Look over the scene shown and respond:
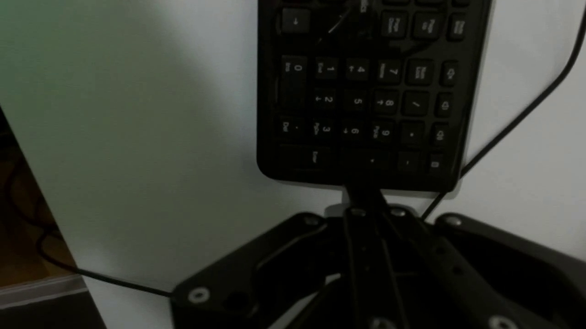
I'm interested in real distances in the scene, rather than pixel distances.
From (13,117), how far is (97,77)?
69mm

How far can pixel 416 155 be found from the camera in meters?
0.218

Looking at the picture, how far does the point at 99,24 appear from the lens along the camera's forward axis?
0.712 ft

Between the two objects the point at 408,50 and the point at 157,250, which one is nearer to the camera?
the point at 408,50

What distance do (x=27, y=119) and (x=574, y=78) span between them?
14.81 inches

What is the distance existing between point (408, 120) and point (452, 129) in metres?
0.028

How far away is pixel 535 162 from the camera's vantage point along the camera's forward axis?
0.796 feet

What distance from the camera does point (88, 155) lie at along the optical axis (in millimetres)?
243

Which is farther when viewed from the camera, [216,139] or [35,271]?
[35,271]

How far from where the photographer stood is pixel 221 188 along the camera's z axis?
0.250 m

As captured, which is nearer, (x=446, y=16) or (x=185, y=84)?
(x=446, y=16)

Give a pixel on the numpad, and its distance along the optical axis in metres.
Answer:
(356,108), 0.212 metres

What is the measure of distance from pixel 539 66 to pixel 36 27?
33.0cm

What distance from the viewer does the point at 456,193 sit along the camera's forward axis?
9.83 inches

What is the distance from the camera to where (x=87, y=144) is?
0.241m

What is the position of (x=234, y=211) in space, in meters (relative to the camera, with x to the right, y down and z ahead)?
(-0.046, 0.035, 0.255)

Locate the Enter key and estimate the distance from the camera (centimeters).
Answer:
(313,157), 22.5 centimeters

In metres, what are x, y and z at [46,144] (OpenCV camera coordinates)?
(-0.178, -0.016, 0.241)

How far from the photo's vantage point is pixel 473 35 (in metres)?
0.198
